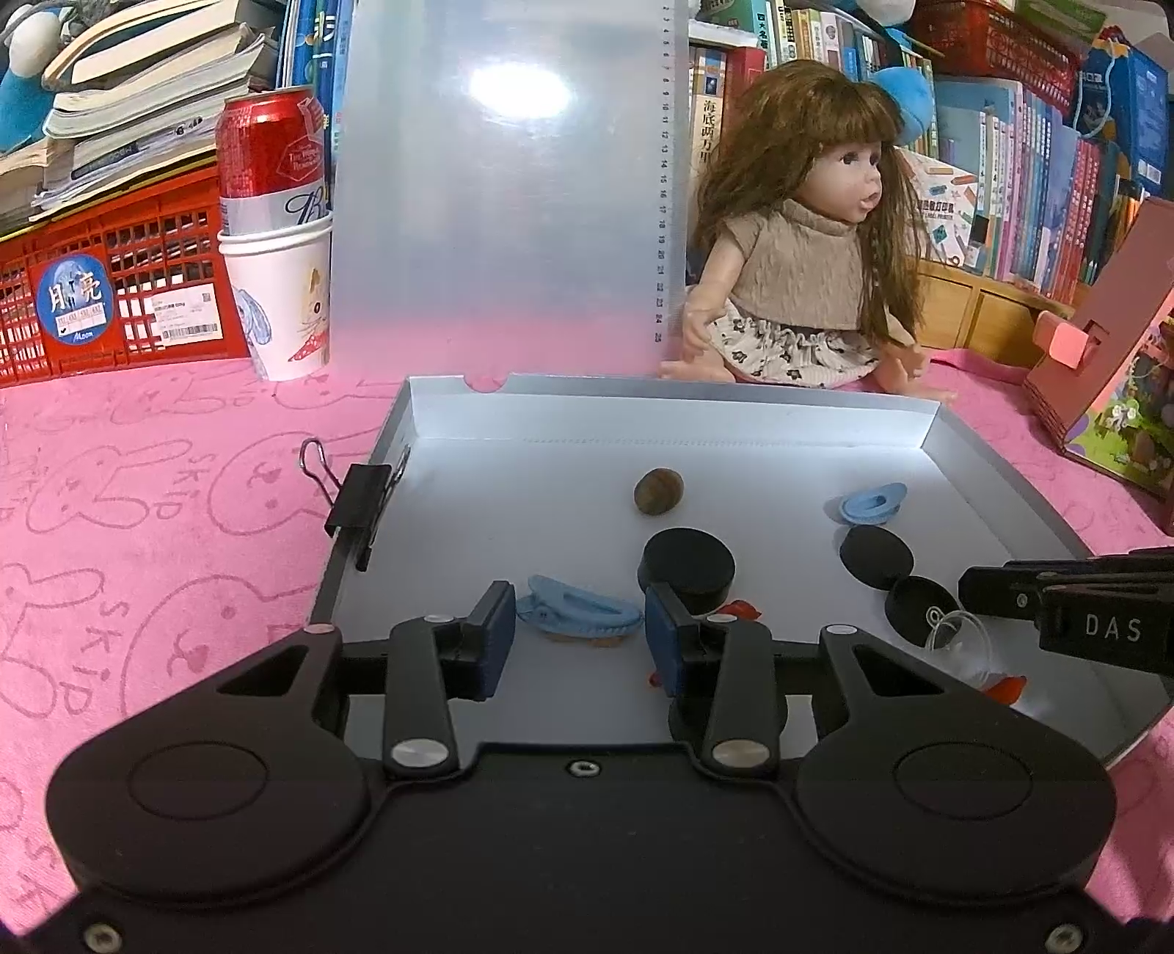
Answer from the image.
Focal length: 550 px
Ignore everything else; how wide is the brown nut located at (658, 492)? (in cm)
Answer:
2.0 centimetres.
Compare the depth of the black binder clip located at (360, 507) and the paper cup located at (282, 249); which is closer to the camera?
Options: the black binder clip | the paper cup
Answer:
the black binder clip
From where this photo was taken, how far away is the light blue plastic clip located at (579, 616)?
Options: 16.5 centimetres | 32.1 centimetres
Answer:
16.5 centimetres
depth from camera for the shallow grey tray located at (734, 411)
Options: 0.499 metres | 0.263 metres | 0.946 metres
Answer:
0.263 metres
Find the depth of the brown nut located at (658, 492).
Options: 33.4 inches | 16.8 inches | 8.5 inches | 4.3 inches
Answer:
8.5 inches
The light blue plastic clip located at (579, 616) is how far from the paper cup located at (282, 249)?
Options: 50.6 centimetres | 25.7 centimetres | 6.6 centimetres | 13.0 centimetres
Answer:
25.7 centimetres
